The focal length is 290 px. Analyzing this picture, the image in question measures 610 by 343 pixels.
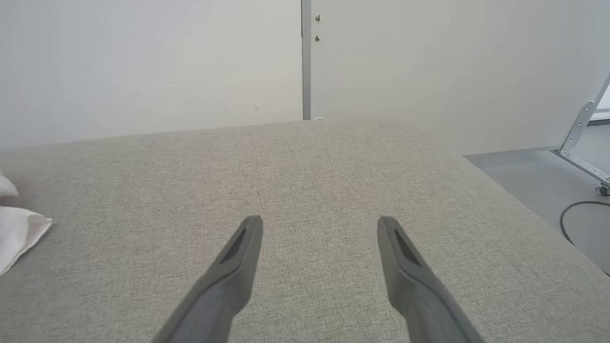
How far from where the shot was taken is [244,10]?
527 millimetres

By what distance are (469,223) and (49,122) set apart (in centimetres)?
68.9

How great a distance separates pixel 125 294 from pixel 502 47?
89.5 cm

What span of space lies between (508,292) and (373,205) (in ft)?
0.40

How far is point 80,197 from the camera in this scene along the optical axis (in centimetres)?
27.4

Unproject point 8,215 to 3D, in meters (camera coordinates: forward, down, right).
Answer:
(0.226, 0.034, -0.228)

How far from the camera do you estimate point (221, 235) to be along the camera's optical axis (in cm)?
23.7

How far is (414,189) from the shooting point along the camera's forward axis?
0.30 metres

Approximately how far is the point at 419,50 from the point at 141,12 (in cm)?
56.7

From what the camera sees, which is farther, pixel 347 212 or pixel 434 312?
pixel 347 212

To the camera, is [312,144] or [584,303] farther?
[312,144]

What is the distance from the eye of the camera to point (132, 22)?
1.625ft

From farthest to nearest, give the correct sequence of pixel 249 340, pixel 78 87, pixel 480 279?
1. pixel 78 87
2. pixel 480 279
3. pixel 249 340

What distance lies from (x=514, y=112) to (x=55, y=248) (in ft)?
3.43

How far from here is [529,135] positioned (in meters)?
0.91

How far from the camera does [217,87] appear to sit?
23.16 inches

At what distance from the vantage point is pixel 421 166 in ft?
1.12

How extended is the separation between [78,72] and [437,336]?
64.7cm

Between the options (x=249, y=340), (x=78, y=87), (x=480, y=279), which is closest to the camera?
(x=249, y=340)

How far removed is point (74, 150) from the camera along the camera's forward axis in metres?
0.36

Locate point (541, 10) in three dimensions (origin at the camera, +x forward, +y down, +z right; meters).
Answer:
(0.686, -0.394, 0.580)

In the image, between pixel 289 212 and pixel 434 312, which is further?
pixel 289 212

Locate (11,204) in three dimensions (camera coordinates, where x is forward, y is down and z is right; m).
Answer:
(0.267, 0.030, -0.266)
